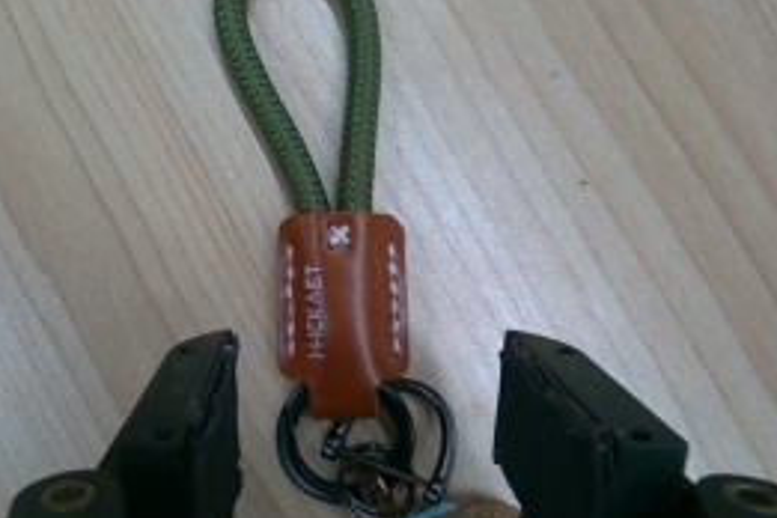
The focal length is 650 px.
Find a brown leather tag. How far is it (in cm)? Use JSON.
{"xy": [343, 272], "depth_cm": 12.3}
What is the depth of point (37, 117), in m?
0.139
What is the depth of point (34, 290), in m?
0.138
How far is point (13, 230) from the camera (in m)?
0.138
